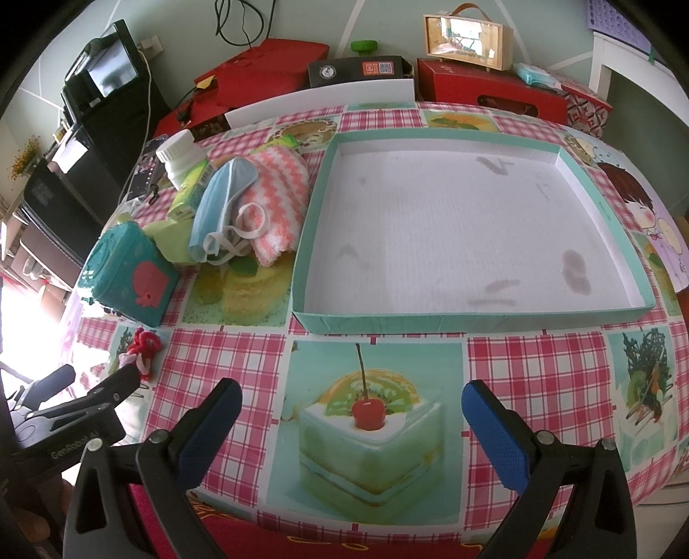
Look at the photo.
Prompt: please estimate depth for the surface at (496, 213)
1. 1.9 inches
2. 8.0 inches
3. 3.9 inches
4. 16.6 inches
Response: 2.

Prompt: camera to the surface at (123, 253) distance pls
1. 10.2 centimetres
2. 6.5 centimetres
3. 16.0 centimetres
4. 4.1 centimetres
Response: 3.

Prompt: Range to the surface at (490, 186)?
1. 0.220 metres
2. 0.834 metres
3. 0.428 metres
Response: 1.

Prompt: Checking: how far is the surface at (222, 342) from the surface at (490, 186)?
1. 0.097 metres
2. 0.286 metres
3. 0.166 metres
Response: 2.

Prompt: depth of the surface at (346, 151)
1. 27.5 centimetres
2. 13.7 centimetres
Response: 1.

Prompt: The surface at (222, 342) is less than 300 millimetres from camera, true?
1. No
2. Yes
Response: 2.

